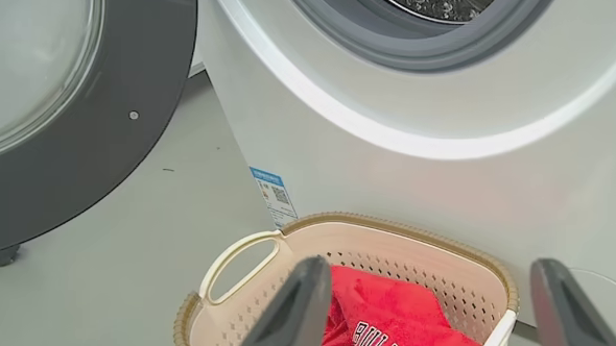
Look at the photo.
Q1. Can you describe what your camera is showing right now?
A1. My gripper is over a pale pink laundry basket holding a red garment with lettering, in front of a white front-loading washing machine with its door open.

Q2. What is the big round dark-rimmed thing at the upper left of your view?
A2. The open washing machine door.

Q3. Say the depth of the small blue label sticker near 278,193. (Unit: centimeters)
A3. 69.9

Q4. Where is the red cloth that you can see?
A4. The red cloth is in the laundry basket.

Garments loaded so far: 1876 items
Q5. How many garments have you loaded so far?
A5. 1876 items

